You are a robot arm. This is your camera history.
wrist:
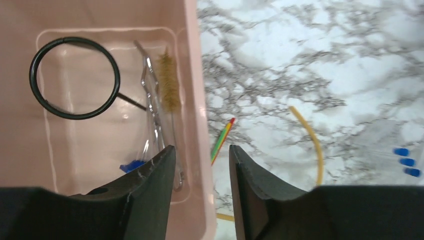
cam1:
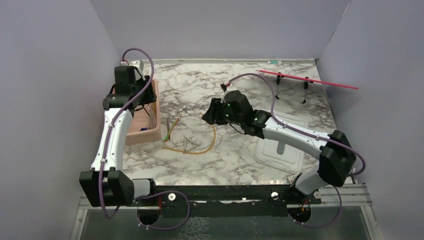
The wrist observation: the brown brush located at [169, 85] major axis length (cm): 8.7
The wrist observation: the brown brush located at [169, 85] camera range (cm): 31.6
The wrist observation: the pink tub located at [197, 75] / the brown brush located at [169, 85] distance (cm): 11.1
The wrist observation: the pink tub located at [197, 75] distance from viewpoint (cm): 21.6
